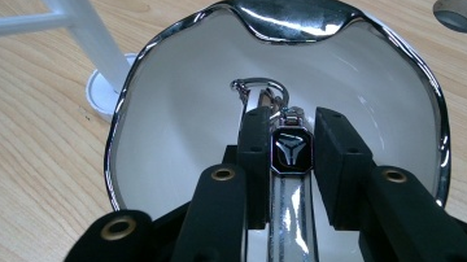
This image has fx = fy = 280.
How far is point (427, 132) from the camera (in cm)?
10.9
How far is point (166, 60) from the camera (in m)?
0.12
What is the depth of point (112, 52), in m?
0.18
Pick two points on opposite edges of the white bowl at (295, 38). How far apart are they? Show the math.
True size ≈ 12.6 cm
Edge pixels: (116, 109), (441, 93)
Size in pixels = √((441 − 116)² + (109 − 93)²) = 325 px
